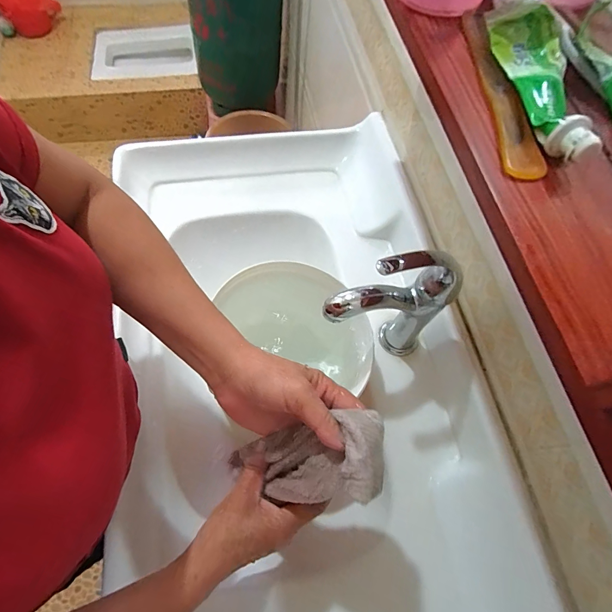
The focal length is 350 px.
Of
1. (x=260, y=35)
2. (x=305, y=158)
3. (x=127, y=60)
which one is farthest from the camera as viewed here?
(x=127, y=60)

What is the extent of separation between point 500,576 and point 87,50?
241.0 cm

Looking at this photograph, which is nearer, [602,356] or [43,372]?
[43,372]

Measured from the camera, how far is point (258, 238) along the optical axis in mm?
636

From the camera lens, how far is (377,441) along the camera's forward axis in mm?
258

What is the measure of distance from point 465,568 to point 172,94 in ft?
6.628

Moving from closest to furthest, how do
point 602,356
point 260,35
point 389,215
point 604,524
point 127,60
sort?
point 602,356, point 604,524, point 389,215, point 260,35, point 127,60

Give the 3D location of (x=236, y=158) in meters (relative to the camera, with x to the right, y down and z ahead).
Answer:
(-0.127, -0.257, 0.640)

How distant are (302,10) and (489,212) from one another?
119.1cm

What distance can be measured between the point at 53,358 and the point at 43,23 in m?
2.313

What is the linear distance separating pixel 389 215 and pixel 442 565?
1.617 feet

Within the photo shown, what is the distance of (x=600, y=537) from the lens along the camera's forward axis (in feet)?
1.057

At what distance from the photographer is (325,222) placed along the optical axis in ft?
2.102

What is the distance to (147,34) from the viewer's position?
74.96 inches

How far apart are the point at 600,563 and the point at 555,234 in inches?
12.17

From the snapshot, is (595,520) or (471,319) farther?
(471,319)

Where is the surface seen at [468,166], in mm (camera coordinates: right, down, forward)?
(115, -99, 276)

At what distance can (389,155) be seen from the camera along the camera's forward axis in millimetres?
626

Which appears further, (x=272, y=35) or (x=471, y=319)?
(x=272, y=35)

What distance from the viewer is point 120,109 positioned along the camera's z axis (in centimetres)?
167.1

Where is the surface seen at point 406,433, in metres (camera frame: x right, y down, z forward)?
(0.136, 0.179, 0.489)

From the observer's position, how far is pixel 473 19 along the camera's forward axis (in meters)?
0.340

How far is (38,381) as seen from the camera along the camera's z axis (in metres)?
0.175
